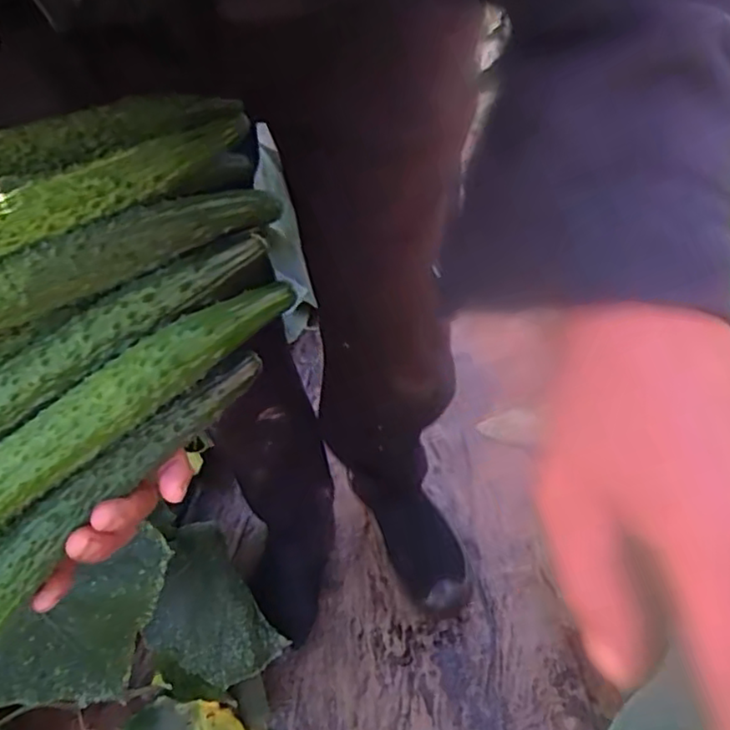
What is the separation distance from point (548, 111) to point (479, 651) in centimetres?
78.3

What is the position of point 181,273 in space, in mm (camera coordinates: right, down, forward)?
(-99, -48, 357)

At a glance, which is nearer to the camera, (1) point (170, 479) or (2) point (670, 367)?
(2) point (670, 367)

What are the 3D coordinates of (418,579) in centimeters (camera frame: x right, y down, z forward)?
(6.9, 28.0, 85.8)

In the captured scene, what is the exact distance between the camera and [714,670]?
0.21 meters

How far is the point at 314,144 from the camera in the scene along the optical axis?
0.54 m

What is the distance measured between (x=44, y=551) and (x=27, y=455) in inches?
2.06

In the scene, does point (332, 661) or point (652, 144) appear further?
point (332, 661)

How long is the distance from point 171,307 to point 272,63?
23.8cm

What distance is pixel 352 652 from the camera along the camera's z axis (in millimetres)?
906

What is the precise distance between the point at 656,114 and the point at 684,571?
0.17 m

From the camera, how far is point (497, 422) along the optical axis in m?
1.20

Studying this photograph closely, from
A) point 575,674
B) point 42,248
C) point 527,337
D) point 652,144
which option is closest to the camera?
point 652,144

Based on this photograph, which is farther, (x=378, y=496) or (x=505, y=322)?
(x=505, y=322)

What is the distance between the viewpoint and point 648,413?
24.3cm

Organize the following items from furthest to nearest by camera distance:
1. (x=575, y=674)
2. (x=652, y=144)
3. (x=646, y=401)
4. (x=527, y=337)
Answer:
(x=527, y=337)
(x=575, y=674)
(x=652, y=144)
(x=646, y=401)

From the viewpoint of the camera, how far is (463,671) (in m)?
0.87

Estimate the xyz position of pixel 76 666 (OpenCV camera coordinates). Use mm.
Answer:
(-302, 315, 653)

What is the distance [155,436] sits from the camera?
0.35 metres

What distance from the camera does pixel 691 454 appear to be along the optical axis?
0.23 meters

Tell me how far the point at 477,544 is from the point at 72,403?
0.80m

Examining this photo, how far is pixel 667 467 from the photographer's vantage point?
0.23 metres

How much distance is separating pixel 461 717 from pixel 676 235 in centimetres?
75.6
